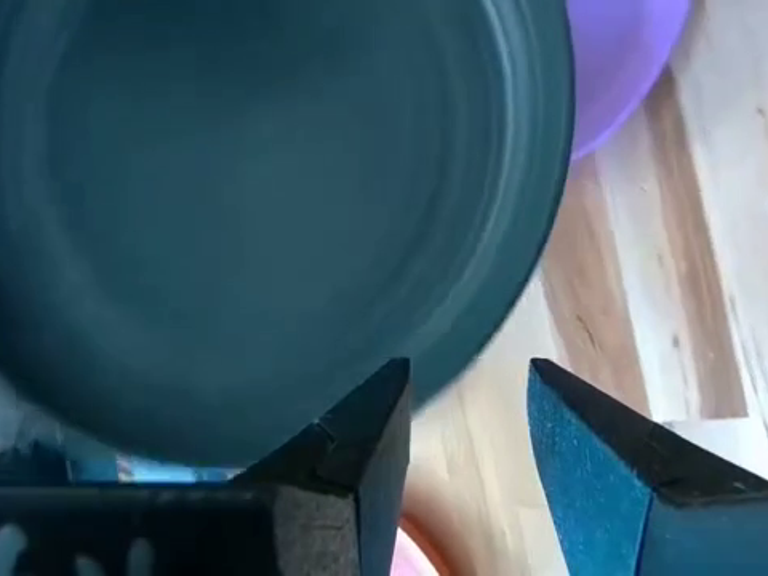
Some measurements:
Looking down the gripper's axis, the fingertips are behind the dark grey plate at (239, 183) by 3.1 in.
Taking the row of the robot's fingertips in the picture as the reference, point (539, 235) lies above it.
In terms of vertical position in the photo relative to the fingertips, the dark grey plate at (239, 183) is further up.
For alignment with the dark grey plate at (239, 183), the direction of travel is left.
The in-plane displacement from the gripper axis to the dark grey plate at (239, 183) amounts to 2.9 in left and 1.2 in up.
